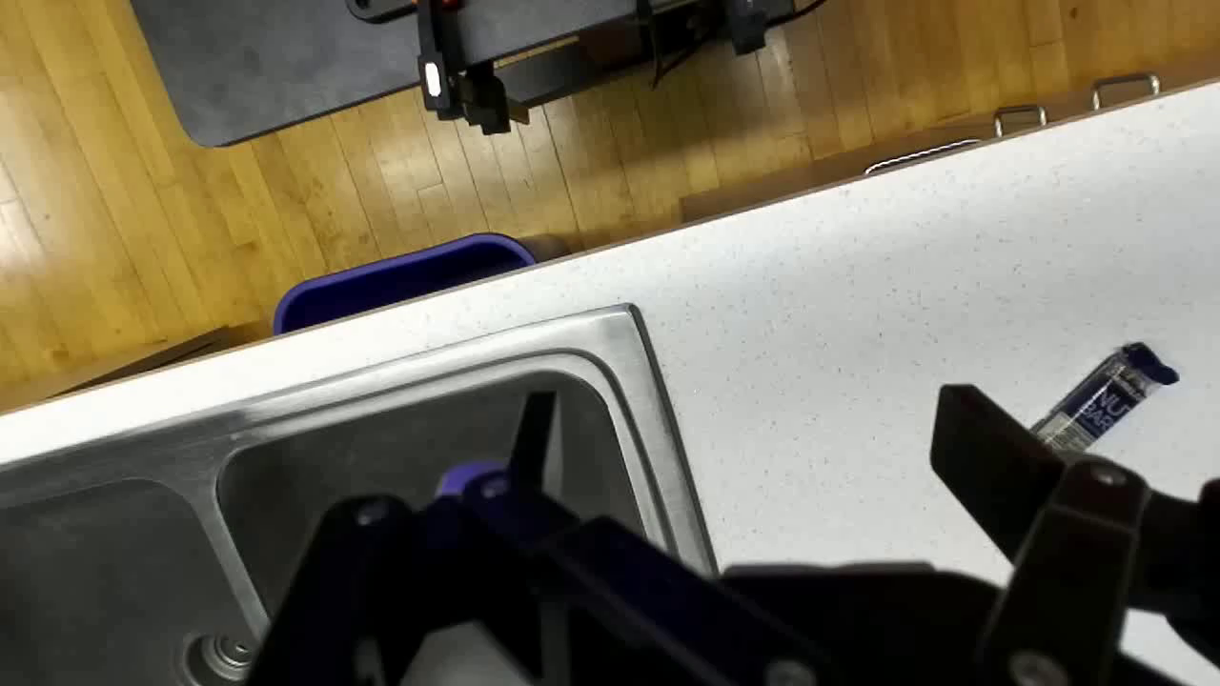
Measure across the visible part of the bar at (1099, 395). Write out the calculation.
Real span ≈ 3.7 cm
Edges: (1086, 378), (1118, 421)
Apparent span = √((1118 − 1086)² + (421 − 378)²) = 54 px
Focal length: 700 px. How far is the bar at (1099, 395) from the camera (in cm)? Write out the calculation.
Distance = focal length × real span ÷ apparent span = 700 × 3.7 ÷ 54 = 48.0 cm
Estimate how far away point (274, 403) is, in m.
0.579
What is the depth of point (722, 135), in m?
1.324
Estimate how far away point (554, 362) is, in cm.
55.1
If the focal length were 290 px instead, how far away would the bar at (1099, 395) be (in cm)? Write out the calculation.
Distance = focal length × real span ÷ apparent span = 290 × 3.7 ÷ 54 = 19.9 cm
